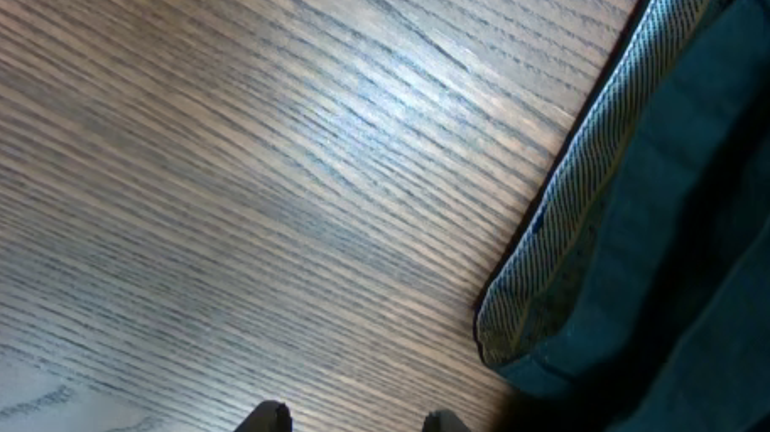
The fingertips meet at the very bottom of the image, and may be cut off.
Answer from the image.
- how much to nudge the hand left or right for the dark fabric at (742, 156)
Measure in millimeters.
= 140 right
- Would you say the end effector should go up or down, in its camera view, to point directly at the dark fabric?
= up
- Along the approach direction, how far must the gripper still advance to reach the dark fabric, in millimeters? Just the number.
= 121
